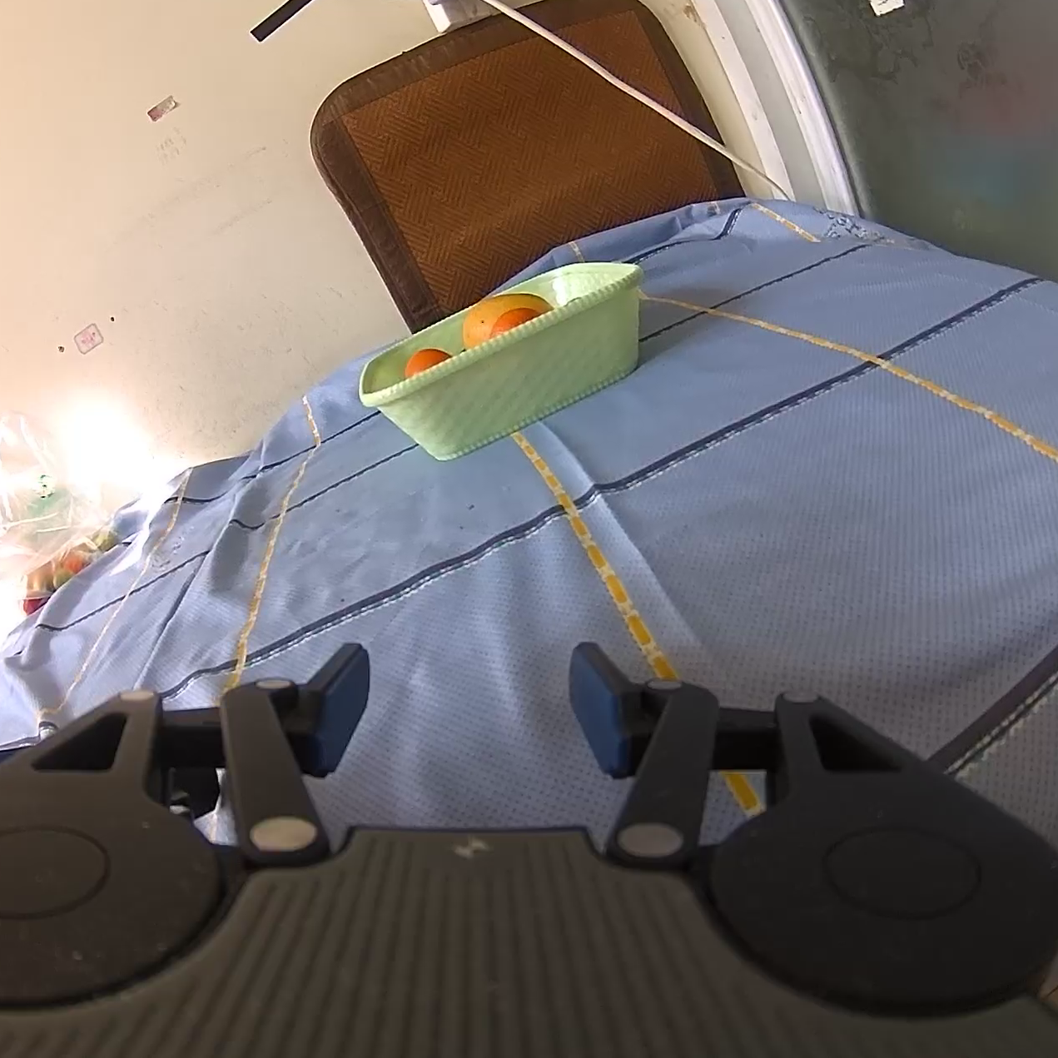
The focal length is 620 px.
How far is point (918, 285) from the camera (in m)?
0.262
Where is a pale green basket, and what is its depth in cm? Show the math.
Pixel: (496, 387)
Opposite edges: (389, 418), (637, 298)
Size in the image = √((637 − 389)² + (418 − 298)²) = 276 px
Real size ≈ 14.6 cm
Distance = focal length × real size ÷ size in the image = 620 × 14.6 ÷ 276 = 32.8 cm
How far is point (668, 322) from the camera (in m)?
0.377
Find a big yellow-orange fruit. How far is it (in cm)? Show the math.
Pixel: (491, 315)
Opposite edges: (462, 331), (536, 295)
Size in the image = √((536 − 462)² + (331 − 295)²) = 82 px
Real size ≈ 5.1 cm
Distance = focal length × real size ÷ size in the image = 620 × 5.1 ÷ 82 = 38.6 cm
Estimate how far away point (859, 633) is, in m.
0.134
